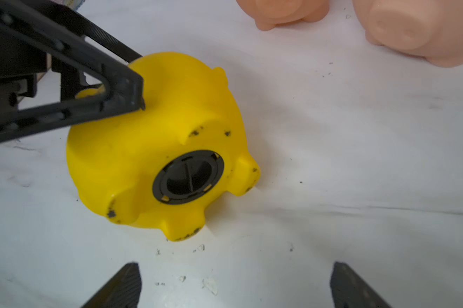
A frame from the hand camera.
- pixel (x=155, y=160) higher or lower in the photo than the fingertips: higher
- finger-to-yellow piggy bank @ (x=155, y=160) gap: 61 millimetres
